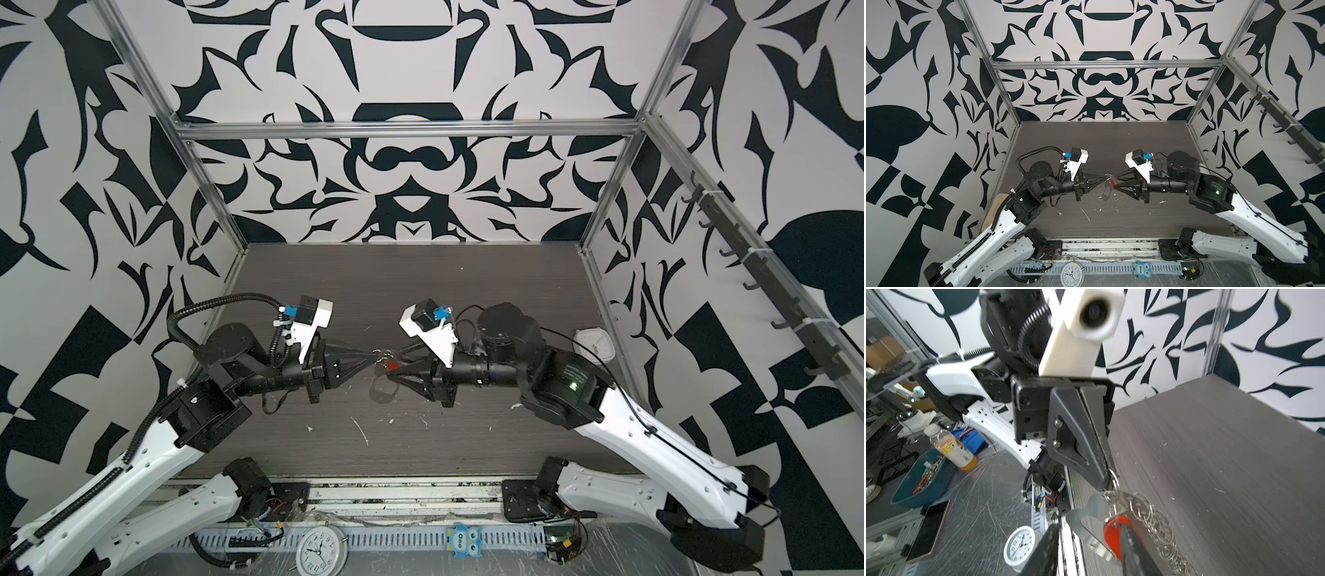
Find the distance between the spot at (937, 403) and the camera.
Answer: 0.387 m
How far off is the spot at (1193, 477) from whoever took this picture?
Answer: 0.489 m
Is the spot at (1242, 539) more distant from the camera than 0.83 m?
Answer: nope
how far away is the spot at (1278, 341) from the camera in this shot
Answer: 0.554 m
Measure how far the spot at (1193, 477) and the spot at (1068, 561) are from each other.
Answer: 0.386 m
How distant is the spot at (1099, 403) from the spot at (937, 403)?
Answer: 0.438 m
